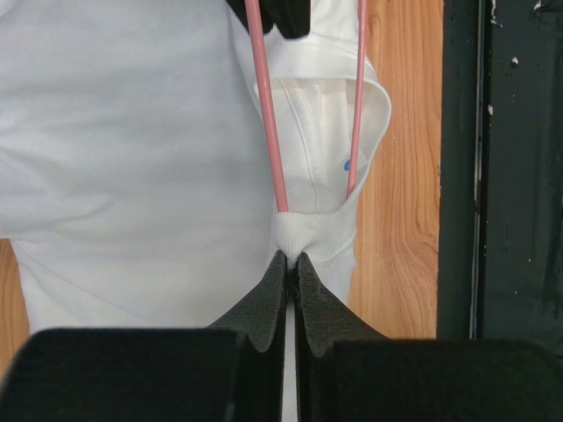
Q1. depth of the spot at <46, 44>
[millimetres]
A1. 266 millimetres

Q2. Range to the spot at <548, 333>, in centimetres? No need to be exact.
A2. 30 centimetres

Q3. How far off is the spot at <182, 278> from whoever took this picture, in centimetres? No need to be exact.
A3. 28 centimetres

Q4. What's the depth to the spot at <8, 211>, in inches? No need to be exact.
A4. 10 inches

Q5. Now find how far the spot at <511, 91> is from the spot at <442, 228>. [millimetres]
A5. 124 millimetres

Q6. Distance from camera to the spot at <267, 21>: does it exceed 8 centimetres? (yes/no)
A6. Yes

